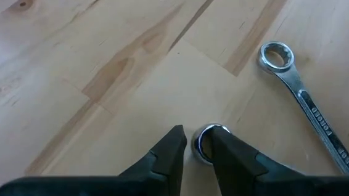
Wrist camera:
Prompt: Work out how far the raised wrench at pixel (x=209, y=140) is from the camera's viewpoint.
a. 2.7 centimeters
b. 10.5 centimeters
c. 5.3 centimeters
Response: b. 10.5 centimeters

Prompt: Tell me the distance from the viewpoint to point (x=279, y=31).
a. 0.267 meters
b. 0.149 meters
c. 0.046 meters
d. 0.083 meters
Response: b. 0.149 meters

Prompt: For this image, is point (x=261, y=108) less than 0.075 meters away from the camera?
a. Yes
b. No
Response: b. No

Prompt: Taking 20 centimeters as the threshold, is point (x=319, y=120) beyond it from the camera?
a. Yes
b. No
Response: b. No

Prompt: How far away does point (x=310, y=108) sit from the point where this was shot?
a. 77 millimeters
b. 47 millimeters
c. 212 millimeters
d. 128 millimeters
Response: d. 128 millimeters

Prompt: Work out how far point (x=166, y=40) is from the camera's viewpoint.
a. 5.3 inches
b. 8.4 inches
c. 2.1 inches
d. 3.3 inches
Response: a. 5.3 inches

